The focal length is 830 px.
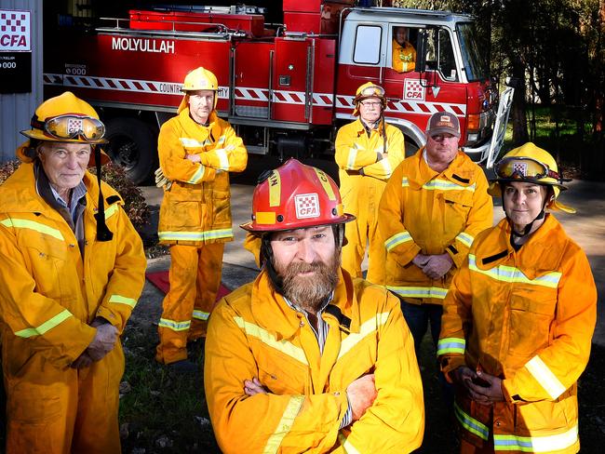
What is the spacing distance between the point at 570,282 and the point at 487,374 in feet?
1.71

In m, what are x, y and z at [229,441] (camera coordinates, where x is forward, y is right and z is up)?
(2.56, -0.23, -0.66)

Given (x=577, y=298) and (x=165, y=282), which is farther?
(x=165, y=282)

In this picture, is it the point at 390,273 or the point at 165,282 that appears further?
the point at 165,282

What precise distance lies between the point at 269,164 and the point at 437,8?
5695 mm

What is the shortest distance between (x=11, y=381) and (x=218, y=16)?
9.41m

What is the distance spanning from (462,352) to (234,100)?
866cm

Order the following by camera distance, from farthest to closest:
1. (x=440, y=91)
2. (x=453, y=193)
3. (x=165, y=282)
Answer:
(x=440, y=91) → (x=165, y=282) → (x=453, y=193)

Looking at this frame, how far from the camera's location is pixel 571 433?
3.47 metres

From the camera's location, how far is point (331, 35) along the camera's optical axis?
1150 cm

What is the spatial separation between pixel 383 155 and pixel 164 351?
243 cm

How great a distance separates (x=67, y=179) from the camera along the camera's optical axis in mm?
3572

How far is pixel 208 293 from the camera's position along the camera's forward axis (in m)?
5.99

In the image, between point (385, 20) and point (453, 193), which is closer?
point (453, 193)

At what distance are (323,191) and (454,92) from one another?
8499 millimetres

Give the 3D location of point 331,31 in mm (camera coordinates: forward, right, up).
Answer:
(11641, 413, 2761)

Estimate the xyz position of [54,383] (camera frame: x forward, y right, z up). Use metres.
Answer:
(3.46, -1.04, -0.66)

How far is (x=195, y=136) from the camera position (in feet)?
18.9

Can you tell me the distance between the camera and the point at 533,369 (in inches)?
132

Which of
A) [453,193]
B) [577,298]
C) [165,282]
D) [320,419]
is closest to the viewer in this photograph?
[320,419]

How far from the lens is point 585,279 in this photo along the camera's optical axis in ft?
11.1

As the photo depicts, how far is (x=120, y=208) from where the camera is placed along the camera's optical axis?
149 inches

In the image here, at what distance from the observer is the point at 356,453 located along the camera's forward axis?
2.58 meters
